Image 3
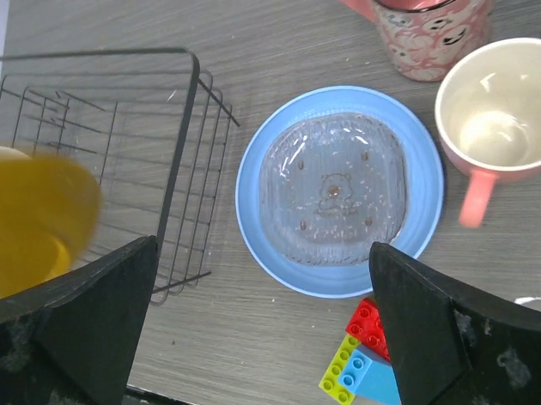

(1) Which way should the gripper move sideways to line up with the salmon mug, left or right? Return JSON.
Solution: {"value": "right"}
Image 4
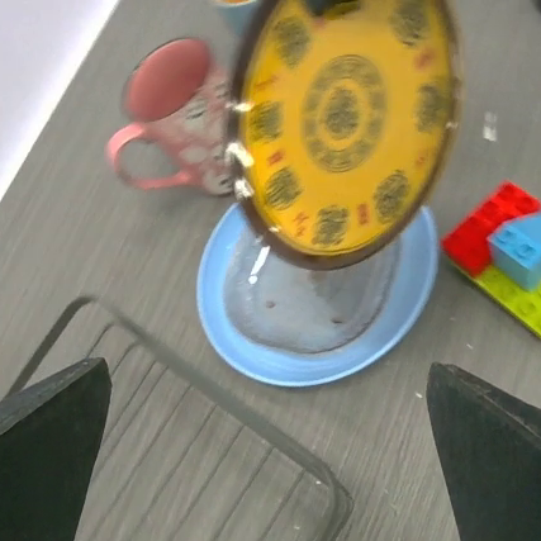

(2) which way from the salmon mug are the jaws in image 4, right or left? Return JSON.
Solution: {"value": "right"}
